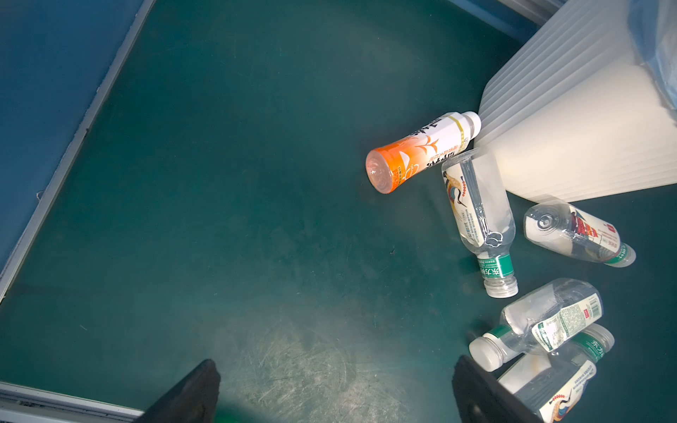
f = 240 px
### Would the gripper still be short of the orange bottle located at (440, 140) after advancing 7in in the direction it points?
yep

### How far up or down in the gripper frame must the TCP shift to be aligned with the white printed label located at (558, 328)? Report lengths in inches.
7.2 down

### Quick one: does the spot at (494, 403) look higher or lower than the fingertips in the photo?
lower

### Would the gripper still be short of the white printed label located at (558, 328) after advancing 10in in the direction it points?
nope

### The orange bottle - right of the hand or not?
yep

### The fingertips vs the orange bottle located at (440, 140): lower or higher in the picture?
lower

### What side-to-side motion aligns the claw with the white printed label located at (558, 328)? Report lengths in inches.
12.8 right

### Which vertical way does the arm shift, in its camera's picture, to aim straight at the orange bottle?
up

